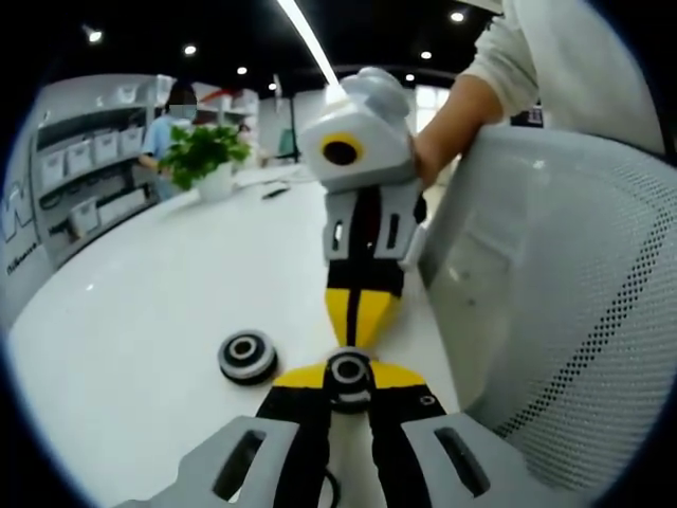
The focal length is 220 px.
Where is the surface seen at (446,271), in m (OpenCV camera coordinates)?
(0.116, 0.013, 0.237)

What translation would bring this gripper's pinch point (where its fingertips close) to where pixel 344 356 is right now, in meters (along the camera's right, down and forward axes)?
(-0.004, 0.000, 0.014)

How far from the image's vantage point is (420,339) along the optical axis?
0.161 metres

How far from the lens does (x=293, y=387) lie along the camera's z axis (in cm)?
7.6

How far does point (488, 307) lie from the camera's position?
6.36 inches

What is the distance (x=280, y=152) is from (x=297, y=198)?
1.613 meters

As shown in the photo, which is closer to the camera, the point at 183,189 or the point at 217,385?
the point at 217,385

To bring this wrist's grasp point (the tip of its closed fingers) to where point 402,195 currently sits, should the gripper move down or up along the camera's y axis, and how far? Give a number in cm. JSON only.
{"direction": "up", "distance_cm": 10.5}

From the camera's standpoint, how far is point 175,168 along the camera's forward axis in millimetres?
562

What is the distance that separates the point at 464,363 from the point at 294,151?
2156 millimetres

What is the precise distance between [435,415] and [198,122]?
3.843 meters

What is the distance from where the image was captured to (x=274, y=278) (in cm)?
24.2

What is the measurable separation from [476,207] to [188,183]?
0.814m

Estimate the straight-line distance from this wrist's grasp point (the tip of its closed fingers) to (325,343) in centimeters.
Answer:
5.1

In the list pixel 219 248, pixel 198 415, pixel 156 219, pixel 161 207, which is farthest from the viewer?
pixel 161 207

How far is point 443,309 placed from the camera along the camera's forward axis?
208 mm

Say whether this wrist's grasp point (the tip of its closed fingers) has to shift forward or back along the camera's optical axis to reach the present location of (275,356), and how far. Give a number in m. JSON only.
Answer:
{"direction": "forward", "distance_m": 0.025}

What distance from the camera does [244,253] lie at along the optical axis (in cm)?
30.1

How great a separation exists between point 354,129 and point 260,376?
0.161 metres

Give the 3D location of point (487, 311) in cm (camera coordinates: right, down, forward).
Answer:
(12.1, 4.4, 16.1)

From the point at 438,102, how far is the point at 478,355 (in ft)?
18.765

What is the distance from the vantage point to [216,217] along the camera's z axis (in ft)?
1.613

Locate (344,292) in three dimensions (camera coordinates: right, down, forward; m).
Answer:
(0.000, 0.022, 0.154)

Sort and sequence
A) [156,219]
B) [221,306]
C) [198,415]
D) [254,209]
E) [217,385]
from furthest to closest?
[156,219] > [254,209] > [221,306] > [217,385] > [198,415]

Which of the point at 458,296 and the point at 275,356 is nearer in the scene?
the point at 275,356

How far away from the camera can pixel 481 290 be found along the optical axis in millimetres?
177

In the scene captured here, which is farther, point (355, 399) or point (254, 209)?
point (254, 209)
